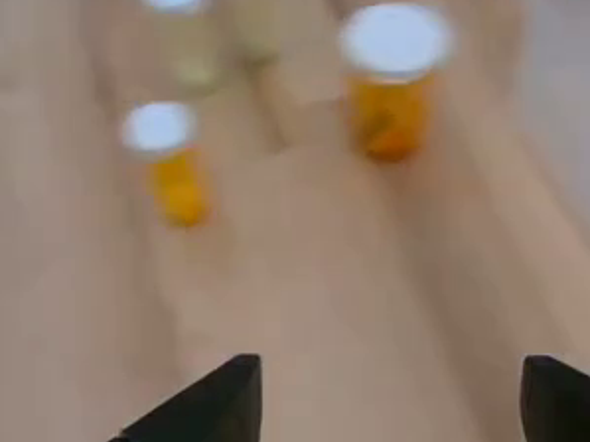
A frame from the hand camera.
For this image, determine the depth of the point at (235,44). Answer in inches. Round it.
Its depth is about 15 inches.

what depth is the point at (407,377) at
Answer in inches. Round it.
Approximately 11 inches.

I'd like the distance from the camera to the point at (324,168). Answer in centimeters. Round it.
33 centimeters.

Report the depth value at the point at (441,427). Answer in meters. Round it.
Looks like 0.26 meters.

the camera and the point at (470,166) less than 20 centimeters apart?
nope

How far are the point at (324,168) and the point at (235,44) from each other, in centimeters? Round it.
Looks like 11 centimeters.

